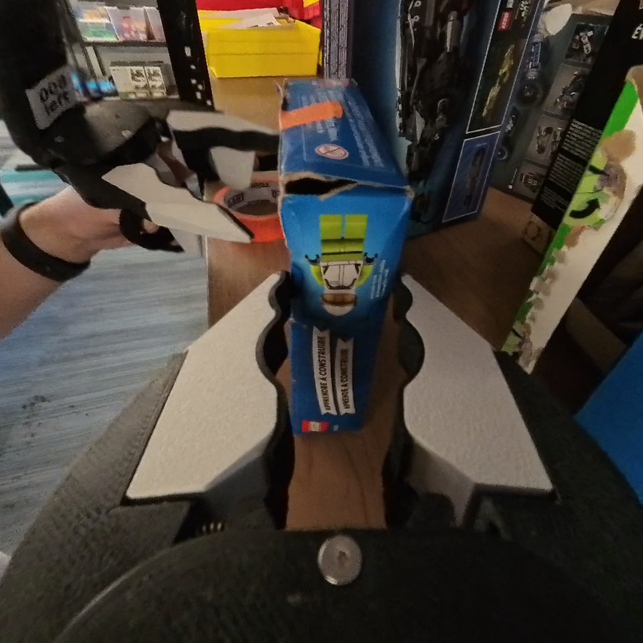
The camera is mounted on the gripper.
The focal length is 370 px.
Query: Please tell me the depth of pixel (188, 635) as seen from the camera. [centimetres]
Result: 4.7 cm.
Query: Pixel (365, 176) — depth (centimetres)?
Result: 10.9 cm.
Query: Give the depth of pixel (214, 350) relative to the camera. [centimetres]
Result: 9.6 cm.
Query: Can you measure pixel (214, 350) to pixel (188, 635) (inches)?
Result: 2.3 in.
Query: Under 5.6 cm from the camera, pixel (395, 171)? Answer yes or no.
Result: No.
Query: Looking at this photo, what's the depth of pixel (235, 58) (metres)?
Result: 0.886 m.
